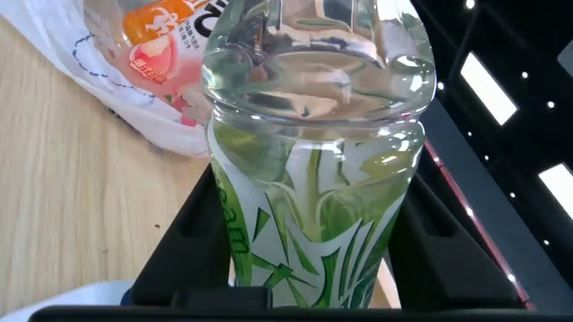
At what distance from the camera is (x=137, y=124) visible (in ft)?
0.99

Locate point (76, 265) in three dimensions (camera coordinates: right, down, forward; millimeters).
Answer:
(-142, 72, 199)

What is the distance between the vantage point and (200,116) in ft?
1.12

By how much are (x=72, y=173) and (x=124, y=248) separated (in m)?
0.07

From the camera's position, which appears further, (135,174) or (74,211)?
(135,174)

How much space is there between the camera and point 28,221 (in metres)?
0.18

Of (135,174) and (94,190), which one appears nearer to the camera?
(94,190)

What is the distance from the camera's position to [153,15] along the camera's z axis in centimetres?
36.5

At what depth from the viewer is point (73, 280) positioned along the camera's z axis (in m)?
0.19

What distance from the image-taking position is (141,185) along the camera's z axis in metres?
0.30

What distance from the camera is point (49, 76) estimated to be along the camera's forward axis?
24.8 cm

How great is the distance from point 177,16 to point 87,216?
263 millimetres

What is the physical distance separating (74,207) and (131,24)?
0.26m

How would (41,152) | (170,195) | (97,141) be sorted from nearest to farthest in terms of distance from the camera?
(41,152), (97,141), (170,195)

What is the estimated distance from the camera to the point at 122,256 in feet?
0.78

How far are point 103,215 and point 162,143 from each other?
115 millimetres

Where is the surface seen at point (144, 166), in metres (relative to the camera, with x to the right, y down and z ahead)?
(-0.151, 0.007, 0.314)

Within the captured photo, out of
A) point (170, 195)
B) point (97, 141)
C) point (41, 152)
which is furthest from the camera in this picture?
point (170, 195)

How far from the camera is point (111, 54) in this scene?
13.81 inches

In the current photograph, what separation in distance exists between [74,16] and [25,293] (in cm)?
25.4

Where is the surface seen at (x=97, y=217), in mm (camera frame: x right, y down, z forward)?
(-149, 46, 231)

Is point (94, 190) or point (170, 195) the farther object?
point (170, 195)

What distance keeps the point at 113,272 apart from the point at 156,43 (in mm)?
220
